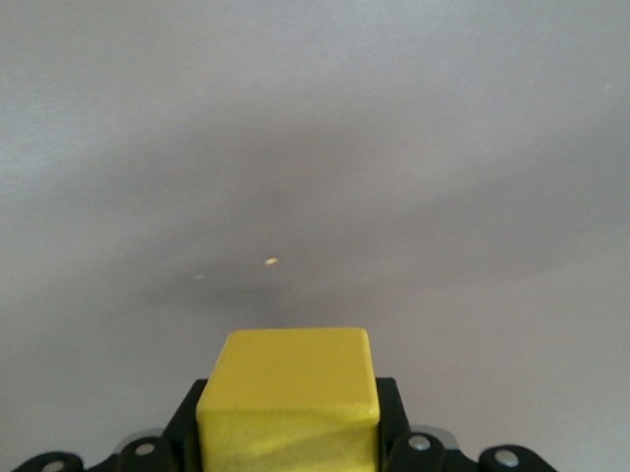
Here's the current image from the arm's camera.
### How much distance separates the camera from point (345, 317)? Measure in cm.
Point (345, 317) sits about 29.4 centimeters away.

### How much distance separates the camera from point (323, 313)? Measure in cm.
Point (323, 313) sits about 29.4 centimeters away.

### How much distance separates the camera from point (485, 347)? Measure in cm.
Point (485, 347) sits about 29.8 centimeters away.

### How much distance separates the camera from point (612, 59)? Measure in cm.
Point (612, 59) sits about 23.3 centimeters away.

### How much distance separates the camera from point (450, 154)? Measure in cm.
Point (450, 154) sits about 25.4 centimeters away.

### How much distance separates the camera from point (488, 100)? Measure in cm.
Point (488, 100) sits about 24.3 centimeters away.

